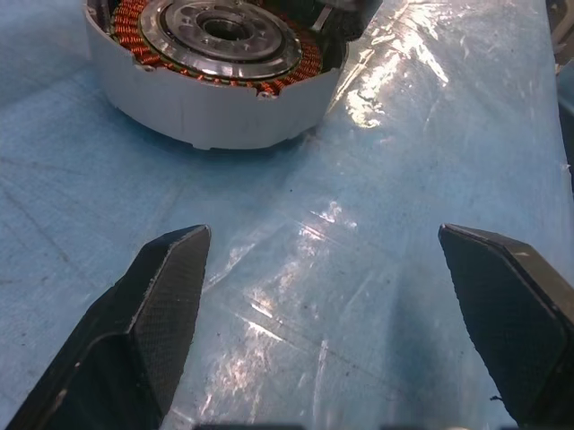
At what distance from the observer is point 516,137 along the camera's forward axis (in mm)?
194

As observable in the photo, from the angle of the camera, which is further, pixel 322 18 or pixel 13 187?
pixel 322 18

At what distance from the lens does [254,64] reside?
12.5 centimetres

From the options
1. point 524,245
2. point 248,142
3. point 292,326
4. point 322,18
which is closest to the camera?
point 524,245

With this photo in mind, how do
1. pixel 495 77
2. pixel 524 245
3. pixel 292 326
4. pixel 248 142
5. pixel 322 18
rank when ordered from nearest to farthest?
1. pixel 524 245
2. pixel 292 326
3. pixel 248 142
4. pixel 322 18
5. pixel 495 77

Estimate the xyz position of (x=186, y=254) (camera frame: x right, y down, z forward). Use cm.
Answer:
(-2.4, 0.9, 8.3)

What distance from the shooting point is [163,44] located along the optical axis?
11.7 cm

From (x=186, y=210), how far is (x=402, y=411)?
85mm

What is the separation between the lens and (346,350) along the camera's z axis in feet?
0.329

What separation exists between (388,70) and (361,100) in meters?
0.044

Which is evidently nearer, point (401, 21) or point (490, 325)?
point (490, 325)

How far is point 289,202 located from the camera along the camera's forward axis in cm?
12.7

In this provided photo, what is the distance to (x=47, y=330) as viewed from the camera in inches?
3.33

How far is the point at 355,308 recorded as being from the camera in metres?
0.108

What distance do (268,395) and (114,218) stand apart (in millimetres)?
68

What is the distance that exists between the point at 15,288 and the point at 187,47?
0.090 meters

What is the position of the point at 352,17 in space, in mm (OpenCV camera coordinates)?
(24, -77, 136)

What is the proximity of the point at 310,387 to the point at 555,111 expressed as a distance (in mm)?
253

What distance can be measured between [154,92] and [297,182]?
57 millimetres

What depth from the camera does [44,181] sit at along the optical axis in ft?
0.353

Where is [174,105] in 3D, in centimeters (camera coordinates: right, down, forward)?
(-3.5, -3.3, 10.6)

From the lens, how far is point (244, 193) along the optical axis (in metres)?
0.124

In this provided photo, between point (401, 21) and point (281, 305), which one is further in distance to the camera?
point (401, 21)
